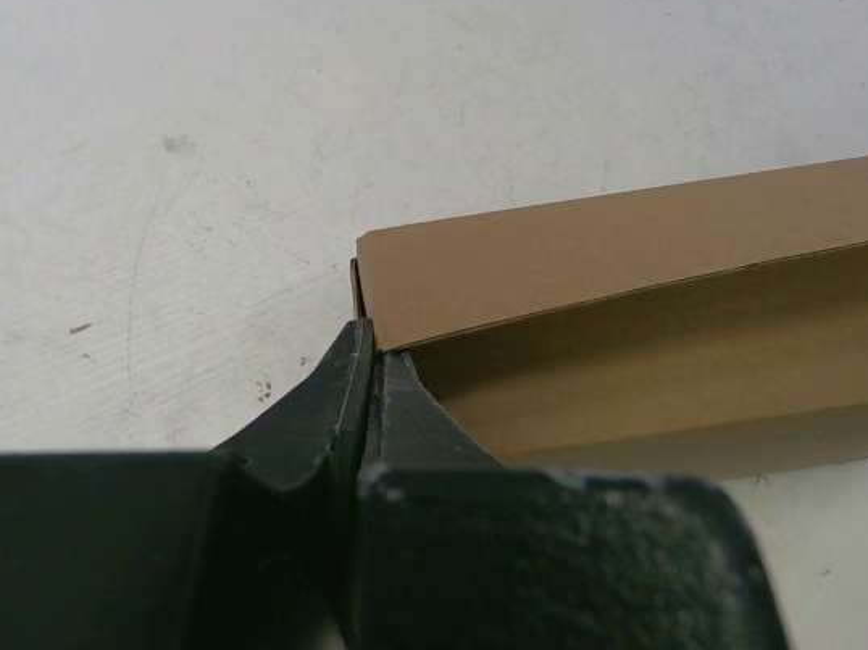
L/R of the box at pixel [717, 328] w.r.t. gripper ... right
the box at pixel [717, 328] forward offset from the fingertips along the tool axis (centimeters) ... 2.7
